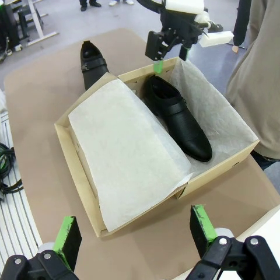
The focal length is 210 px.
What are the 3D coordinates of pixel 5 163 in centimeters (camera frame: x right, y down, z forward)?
(-45.6, 7.6, 62.2)

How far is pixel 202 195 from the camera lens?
0.458m

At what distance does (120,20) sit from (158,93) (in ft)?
7.940

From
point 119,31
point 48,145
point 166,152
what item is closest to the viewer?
point 166,152

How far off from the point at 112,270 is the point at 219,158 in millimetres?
359

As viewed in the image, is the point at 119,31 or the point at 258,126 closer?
the point at 258,126

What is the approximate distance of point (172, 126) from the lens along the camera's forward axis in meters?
0.506

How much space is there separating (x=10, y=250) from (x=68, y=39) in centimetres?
252.0

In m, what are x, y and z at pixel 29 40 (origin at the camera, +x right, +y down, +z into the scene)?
(-1.566, -1.443, 2.539)

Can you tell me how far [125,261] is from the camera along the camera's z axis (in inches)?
16.16

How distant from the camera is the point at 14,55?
2383mm

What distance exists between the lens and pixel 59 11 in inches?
116.47

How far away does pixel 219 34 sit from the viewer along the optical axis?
340mm

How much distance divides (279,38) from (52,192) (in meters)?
0.663

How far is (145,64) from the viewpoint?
0.707 m

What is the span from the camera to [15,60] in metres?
2.305

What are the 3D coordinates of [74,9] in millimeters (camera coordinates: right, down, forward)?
(-1056, -2171, 2940)

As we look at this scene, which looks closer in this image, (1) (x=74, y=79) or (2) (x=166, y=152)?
(2) (x=166, y=152)

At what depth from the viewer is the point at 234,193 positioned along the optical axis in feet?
1.466

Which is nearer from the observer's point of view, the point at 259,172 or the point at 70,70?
the point at 259,172

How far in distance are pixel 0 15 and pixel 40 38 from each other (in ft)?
2.246

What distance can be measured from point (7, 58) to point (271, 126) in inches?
121.25

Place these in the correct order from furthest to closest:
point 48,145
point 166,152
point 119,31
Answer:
point 119,31, point 48,145, point 166,152
